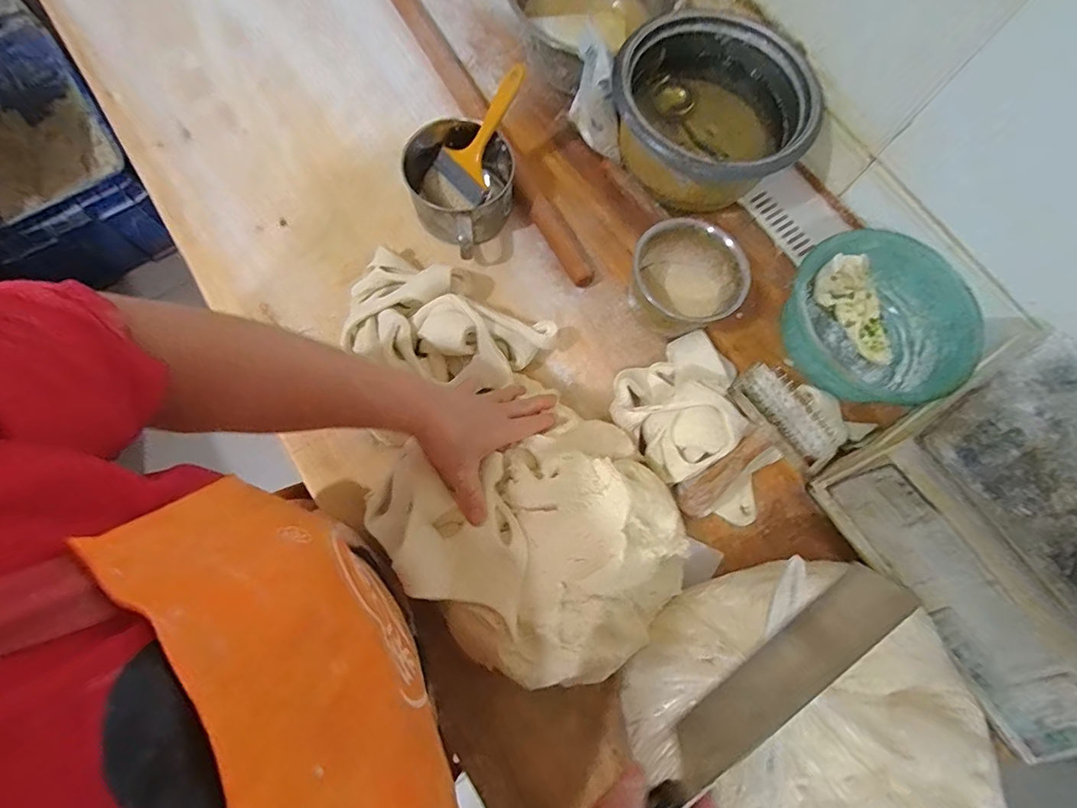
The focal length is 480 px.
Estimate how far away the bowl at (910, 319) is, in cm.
58.0
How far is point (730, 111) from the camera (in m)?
0.563
